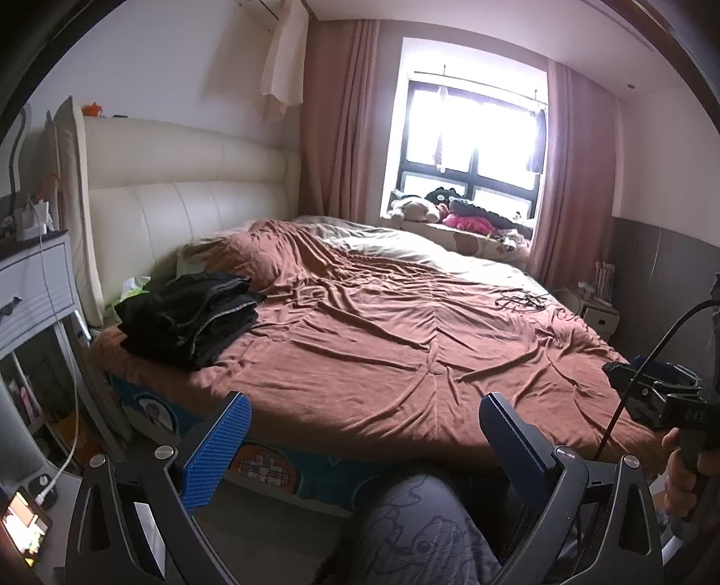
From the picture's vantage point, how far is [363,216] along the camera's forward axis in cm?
191.9

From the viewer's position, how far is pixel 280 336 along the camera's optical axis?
661mm

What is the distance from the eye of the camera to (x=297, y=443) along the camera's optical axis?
419 mm

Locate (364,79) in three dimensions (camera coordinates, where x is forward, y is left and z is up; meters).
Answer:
(1.428, -0.023, 1.610)

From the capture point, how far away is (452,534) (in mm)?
257

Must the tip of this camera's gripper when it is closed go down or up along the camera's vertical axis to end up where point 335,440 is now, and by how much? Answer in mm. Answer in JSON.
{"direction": "down", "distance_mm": 170}

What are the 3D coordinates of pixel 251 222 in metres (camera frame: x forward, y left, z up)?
(1.169, 0.508, 0.415)

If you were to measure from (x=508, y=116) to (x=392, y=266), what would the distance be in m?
2.291

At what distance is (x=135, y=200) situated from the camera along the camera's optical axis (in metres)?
0.640

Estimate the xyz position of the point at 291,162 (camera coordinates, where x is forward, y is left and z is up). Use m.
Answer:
(1.716, 0.493, 1.058)

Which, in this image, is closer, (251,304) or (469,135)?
(251,304)

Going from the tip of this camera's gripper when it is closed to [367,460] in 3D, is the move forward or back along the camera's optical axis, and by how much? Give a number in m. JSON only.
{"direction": "forward", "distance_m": 0.287}

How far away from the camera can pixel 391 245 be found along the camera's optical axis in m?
1.415

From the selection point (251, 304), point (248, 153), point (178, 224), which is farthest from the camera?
point (248, 153)

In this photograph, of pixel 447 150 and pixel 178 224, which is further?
pixel 447 150

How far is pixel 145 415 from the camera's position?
1.591ft

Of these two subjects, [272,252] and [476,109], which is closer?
[272,252]

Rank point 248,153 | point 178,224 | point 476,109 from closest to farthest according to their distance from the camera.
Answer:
point 178,224 < point 248,153 < point 476,109

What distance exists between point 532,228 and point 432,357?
1.877 metres

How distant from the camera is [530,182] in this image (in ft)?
7.326

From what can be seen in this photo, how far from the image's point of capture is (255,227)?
1135 mm

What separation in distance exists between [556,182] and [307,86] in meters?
1.896

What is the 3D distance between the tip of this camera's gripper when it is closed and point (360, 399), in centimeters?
37.7

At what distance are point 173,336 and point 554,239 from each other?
2.172 meters

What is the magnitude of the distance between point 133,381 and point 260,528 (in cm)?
48.3

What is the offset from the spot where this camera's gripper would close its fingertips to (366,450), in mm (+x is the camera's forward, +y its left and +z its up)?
(281, -9, -189)

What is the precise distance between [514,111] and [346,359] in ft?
9.642
